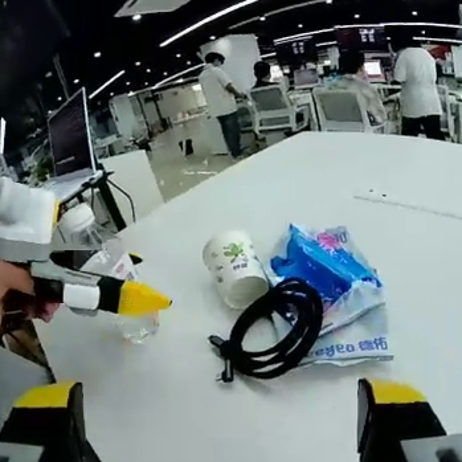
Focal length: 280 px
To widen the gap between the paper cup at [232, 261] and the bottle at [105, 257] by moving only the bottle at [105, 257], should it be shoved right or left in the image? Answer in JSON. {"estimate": "left"}
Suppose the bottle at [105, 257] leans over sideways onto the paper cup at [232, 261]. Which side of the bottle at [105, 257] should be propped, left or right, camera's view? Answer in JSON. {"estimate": "right"}
